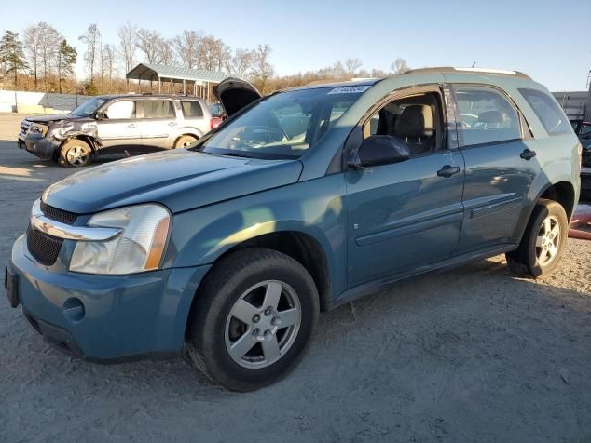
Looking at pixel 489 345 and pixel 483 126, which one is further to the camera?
pixel 483 126

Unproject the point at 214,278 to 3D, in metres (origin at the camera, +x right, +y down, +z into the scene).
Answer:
(-0.42, 0.30, 2.46)

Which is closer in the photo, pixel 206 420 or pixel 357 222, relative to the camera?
pixel 206 420

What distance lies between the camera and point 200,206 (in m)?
2.42

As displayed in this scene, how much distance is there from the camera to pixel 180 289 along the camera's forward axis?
234 cm

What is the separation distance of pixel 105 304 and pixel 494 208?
2.95m

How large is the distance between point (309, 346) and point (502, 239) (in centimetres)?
209

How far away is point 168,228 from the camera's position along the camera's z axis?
2.32 meters

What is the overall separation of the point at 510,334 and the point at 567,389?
66 cm

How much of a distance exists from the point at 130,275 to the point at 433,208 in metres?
2.10

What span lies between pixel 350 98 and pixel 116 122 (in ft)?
31.5

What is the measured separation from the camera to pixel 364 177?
2989 millimetres

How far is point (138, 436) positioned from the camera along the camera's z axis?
2.30 meters

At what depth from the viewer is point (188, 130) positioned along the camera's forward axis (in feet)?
40.0

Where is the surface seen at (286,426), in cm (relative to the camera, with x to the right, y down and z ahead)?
(-4, 103, 238)

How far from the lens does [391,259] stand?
321 cm

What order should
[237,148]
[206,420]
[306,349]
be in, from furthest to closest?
1. [237,148]
2. [306,349]
3. [206,420]

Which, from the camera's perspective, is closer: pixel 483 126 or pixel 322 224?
pixel 322 224

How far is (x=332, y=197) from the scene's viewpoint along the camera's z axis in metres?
2.84

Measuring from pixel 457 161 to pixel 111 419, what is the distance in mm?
2780

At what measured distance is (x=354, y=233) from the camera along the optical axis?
9.70 ft

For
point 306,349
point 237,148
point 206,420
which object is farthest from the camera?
point 237,148

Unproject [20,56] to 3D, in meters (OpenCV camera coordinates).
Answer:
(-38.85, -23.34, 67.30)
